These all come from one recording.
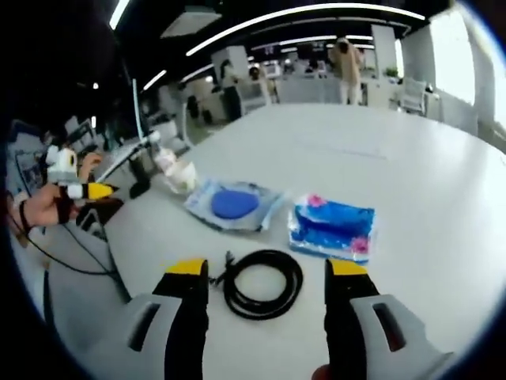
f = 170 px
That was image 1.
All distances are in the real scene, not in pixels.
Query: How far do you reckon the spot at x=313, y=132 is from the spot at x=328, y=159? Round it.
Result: Approximately 19 cm
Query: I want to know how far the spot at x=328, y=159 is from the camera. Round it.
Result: Approximately 40 cm
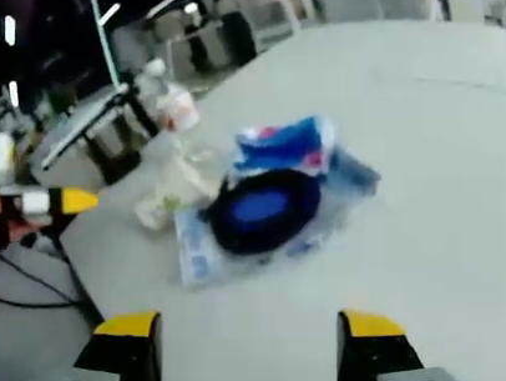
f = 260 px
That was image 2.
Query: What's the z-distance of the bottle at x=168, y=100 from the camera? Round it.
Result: Approximately 35 cm
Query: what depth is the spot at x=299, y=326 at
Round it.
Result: Approximately 18 cm
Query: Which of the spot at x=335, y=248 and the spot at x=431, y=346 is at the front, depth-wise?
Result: The spot at x=431, y=346
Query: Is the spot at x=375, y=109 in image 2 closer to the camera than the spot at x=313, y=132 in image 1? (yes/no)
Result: Yes
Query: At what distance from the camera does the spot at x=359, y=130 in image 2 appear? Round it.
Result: Approximately 33 cm
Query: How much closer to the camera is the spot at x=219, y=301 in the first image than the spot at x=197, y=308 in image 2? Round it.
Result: 4 cm
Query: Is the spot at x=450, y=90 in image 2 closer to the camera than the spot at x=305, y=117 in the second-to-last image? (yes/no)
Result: Yes
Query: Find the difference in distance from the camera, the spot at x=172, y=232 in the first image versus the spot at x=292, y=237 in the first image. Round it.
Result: Approximately 7 cm
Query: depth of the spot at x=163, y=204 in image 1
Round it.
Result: Approximately 40 cm
